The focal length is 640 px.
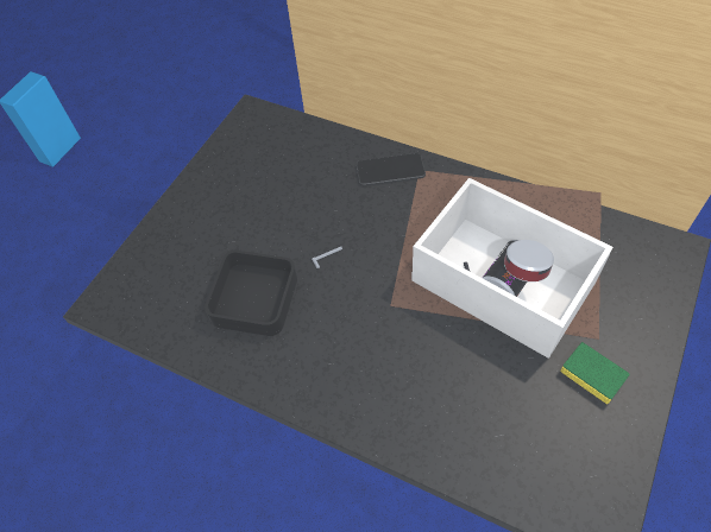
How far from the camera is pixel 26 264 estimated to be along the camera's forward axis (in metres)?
2.450

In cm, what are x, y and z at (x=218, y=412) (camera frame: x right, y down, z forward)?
(-44.5, 47.6, 208.0)

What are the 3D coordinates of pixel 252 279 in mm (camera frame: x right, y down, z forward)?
(-209, 28, 1307)

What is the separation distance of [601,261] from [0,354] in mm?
2026

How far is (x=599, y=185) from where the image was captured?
1.686 metres

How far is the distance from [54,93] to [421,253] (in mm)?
2051

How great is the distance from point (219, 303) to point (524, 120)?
0.898 m

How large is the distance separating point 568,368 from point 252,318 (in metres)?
0.597

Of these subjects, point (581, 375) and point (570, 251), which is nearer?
point (581, 375)

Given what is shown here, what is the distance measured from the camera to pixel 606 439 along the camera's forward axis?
1092 millimetres

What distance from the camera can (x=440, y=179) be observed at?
1429 mm

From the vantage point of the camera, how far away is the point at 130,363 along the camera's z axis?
7.196 feet

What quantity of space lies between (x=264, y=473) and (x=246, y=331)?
0.886 m

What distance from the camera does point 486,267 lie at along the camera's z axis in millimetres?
1292

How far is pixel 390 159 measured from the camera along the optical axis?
145.9 cm

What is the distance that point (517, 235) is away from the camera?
1.293m

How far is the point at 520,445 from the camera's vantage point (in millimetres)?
1094

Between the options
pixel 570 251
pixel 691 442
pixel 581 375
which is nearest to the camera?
pixel 581 375

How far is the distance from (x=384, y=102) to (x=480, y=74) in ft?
1.049

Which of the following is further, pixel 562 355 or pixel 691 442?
pixel 691 442

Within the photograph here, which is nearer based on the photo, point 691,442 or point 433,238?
point 433,238

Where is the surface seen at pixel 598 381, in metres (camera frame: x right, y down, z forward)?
(0.425, 0.203, 1.122)

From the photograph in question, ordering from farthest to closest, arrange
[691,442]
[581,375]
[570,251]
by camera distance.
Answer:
1. [691,442]
2. [570,251]
3. [581,375]
